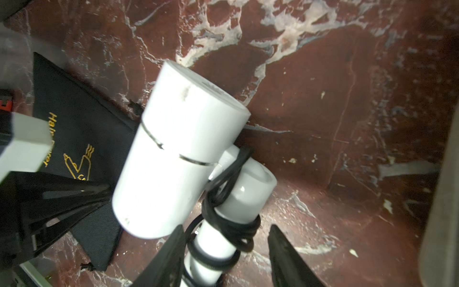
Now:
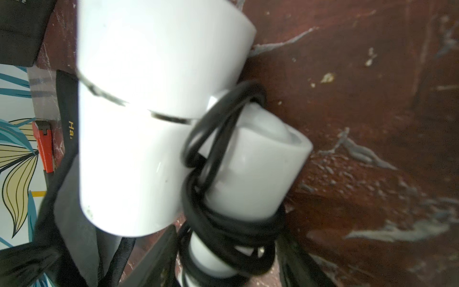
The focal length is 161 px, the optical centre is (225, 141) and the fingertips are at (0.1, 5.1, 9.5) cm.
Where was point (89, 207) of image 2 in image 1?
[128, 216]
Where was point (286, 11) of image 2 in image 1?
[278, 114]
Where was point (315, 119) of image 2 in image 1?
[282, 180]
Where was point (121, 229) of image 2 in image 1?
[146, 230]
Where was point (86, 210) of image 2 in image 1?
[123, 219]
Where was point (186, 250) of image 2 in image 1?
[192, 243]
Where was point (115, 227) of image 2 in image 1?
[142, 230]
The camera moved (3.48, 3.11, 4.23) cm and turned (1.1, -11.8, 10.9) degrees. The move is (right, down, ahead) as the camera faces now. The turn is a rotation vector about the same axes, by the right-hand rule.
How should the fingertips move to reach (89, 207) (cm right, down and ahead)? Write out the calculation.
In image 1: (128, 216)
Lens distortion: small
With the camera's turn undone = (128, 216) rotated by (-1.1, 11.8, -10.9) degrees = (182, 226)
Disparity in x = 182 - 89 = 93 px
Pixels from centre = 182 - 225 = -43 px
Depth = (focal length * move right - pixels from centre * move ahead) / disparity = (161 * 3.48 - (-43) * 4.23) / 93 = (560.28 - (-181.89)) / 93 = 742.17 / 93 = 8.0 cm
Right of the camera: about -6.7 cm
Down from the camera: about 3.1 cm
From the fingertips = (right, down, depth) - fingertips = (-6.7, 3.1, 8.0) - (0.1, 5.1, 9.5) = (-6.8, -2.0, -1.5) cm
Is that point where the fingertips would close? no
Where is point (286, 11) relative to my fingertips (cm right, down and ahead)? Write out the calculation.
In image 1: (278, 114)
Lens distortion: small
With the camera's turn undone = (278, 114) rotated by (-1.1, 11.8, -10.9) degrees = (311, 101)
Disparity in y = 101 - 11 = 90 px
Pixels from centre = 101 - 141 = -40 px
Depth = (focal length * move down - pixels from centre * move ahead) / disparity = (161 * 3.11 - (-40) * 4.23) / 90 = (500.71 - (-169.2)) / 90 = 669.91 / 90 = 7.4 cm
Right of the camera: about 2.8 cm
Down from the camera: about -5.6 cm
From the fingertips = (right, down, depth) - fingertips = (2.8, -5.6, 7.4) - (0.1, 5.1, 9.5) = (2.7, -10.7, -2.1) cm
Is that point where the fingertips would close? no
